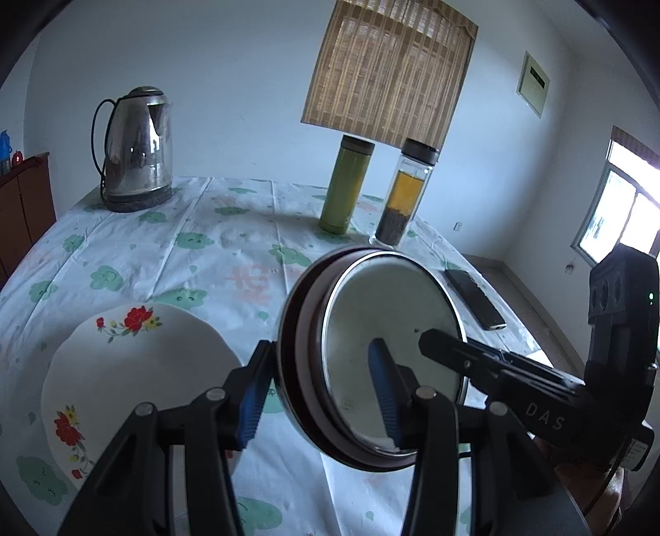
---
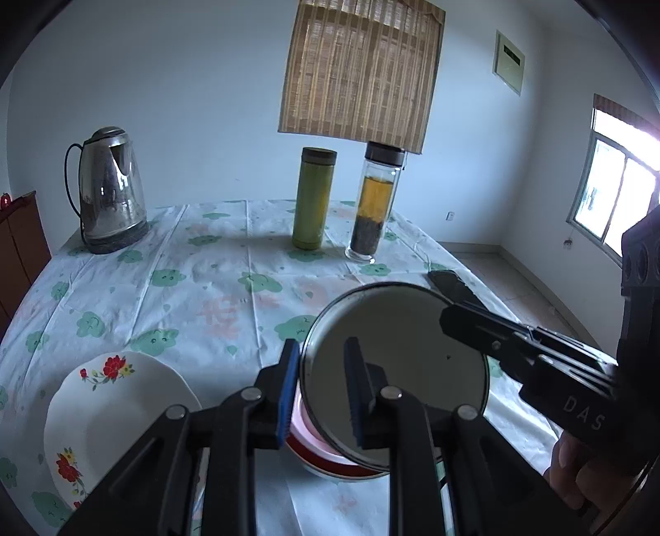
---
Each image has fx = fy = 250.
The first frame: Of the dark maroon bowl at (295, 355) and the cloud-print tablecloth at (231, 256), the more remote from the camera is the cloud-print tablecloth.
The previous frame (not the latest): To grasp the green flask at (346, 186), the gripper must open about 59 mm.
